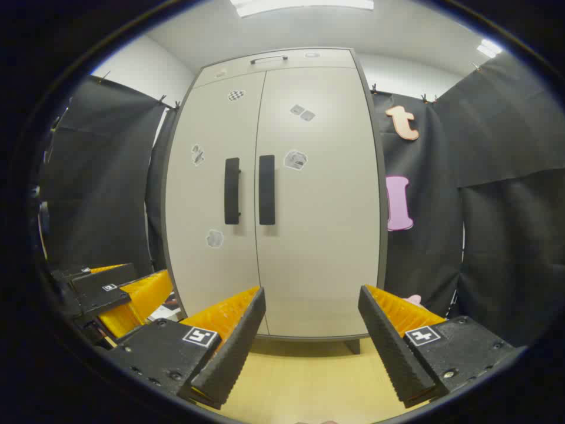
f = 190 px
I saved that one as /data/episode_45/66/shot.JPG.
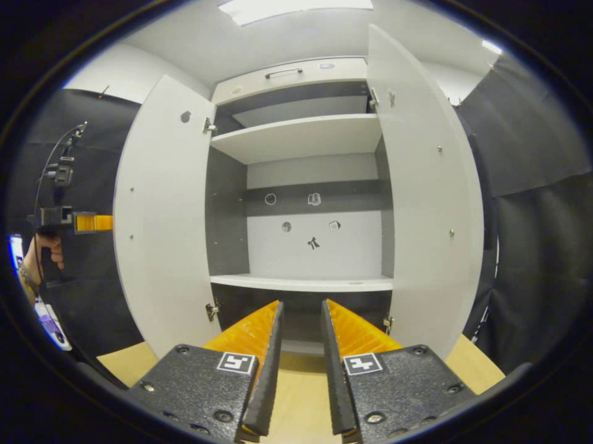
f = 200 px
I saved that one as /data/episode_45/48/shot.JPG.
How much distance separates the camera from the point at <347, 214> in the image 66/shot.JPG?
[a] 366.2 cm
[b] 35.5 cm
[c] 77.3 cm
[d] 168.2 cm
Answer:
b
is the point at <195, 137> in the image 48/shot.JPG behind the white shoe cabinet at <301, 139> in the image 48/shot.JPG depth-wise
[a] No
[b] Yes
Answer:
a
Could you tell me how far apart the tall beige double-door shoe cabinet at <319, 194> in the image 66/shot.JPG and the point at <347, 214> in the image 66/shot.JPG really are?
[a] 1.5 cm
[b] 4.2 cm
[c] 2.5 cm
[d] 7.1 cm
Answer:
d
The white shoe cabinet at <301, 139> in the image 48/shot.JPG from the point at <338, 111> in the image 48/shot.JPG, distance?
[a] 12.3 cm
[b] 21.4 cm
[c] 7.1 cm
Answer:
b
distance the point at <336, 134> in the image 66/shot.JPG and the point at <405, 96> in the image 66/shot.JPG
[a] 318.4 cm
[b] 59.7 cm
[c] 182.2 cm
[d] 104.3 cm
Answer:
d
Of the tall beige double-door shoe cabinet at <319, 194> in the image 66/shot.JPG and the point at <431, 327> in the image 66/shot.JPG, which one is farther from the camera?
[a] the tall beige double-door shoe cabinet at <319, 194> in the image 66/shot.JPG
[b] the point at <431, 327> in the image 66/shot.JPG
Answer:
a
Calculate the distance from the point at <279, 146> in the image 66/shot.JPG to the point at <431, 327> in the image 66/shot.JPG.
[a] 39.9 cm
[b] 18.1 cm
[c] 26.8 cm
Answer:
a
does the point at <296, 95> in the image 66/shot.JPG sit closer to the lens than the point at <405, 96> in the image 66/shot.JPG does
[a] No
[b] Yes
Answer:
b
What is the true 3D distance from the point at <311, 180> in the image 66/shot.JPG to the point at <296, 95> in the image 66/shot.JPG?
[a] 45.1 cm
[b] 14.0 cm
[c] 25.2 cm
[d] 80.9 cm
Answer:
c
